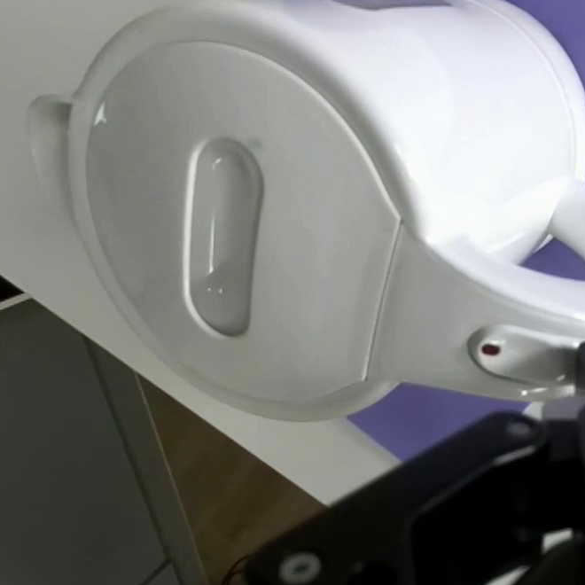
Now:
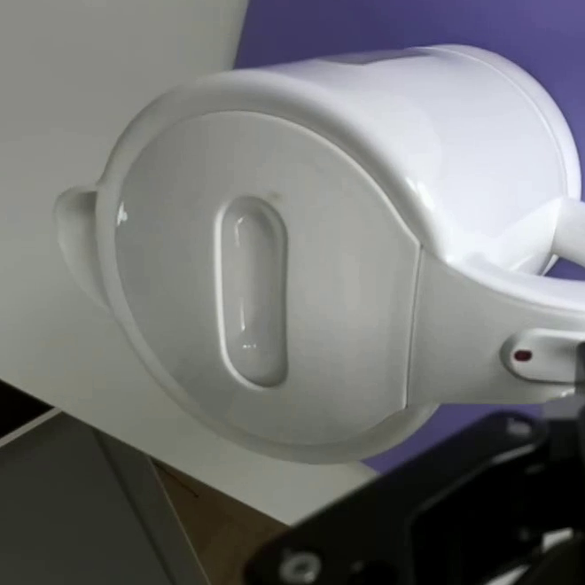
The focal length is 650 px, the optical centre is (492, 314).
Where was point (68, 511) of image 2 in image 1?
[41, 394]
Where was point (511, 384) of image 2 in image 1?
[475, 375]
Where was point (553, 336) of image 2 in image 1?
[525, 335]
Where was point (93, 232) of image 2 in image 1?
[65, 146]
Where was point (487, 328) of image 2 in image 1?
[457, 316]
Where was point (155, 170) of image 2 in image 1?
[135, 92]
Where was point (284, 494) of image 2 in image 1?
[247, 421]
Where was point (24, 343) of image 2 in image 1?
[4, 229]
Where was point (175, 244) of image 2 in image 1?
[147, 173]
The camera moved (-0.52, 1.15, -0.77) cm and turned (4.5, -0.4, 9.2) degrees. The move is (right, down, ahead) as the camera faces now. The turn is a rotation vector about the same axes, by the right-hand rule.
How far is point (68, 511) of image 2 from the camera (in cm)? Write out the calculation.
Same point in image 1: (41, 394)
Lens distortion: small
Corrected for the turn = (41, 394) rotated by (-4.5, 0.4, -9.2) degrees = (63, 518)
Shift in y = 518 - 511 = 7 px, too small to triangulate
Depth: about 139.0 cm
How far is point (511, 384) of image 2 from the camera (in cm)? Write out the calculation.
Same point in image 1: (475, 375)
Lens distortion: small
Corrected for the turn = (475, 375) rotated by (-4.5, 0.4, -9.2) degrees = (494, 428)
Shift in y = 428 - 384 = 44 px
Pixels from centre = 428 - 314 = 114 px
Depth = (focal length * move down - pixels from centre * move ahead) / shift = (650 * 1.15 - 114 * (-0.77)) / 44 = (747.5 - (-87.78)) / 44 = 835.28 / 44 = 19.0 cm
